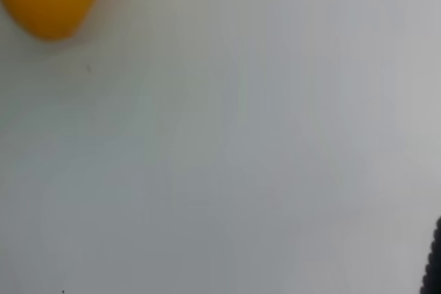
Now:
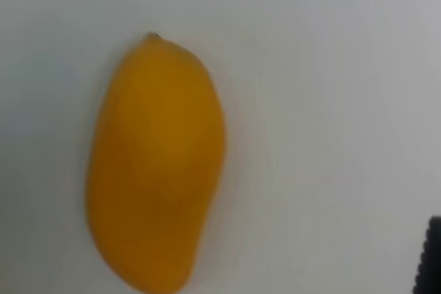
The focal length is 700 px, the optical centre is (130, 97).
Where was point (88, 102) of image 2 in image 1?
out of view
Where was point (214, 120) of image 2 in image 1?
out of view
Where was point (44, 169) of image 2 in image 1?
out of view
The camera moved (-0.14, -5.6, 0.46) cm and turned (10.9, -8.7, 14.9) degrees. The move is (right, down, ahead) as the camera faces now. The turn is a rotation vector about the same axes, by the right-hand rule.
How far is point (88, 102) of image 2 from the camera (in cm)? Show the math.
Match in image 1: out of view, so can't triangulate
Depth by eye: about 39.7 cm
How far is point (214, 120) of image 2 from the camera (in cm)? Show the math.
Match in image 1: out of view, so can't triangulate
Depth by eye: about 33.9 cm
